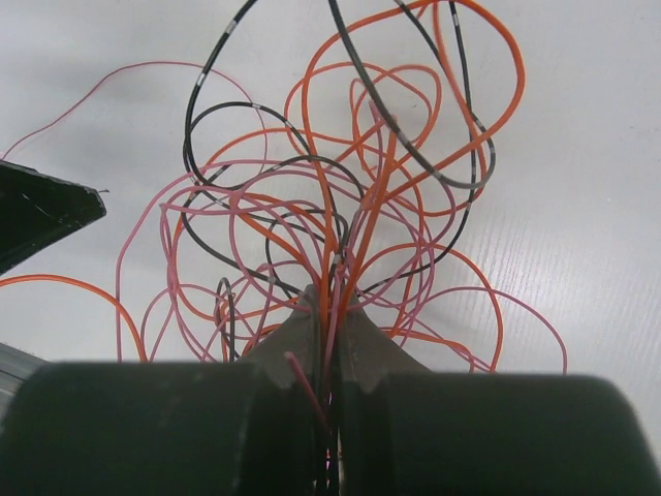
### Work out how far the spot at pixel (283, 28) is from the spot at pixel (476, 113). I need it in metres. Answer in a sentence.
A string stretched from the spot at pixel (283, 28) to the spot at pixel (476, 113) would measure 0.153 m.

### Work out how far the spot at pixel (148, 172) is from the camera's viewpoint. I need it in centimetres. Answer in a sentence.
The camera is separated from the spot at pixel (148, 172) by 31.8 cm.

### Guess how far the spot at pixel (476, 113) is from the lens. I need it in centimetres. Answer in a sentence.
From the viewpoint of this photo, the spot at pixel (476, 113) is 26.0 cm away.

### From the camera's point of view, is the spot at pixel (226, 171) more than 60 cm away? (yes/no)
no

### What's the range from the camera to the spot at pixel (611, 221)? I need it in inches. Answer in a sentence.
Measured from the camera, the spot at pixel (611, 221) is 9.5 in away.

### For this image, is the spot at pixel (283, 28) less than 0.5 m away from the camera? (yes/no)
yes

